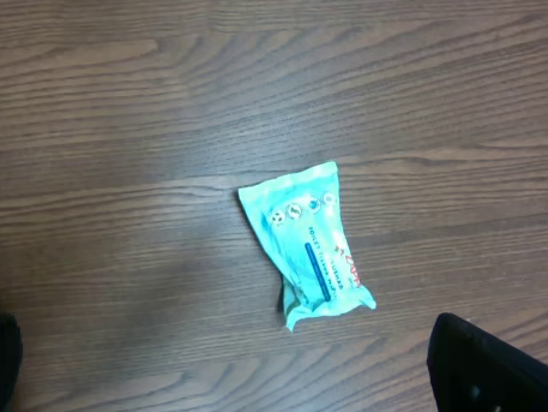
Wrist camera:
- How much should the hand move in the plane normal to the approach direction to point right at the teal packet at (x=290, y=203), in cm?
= right by 6.0 and down by 7.7
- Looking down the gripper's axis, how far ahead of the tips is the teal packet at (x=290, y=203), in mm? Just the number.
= 220
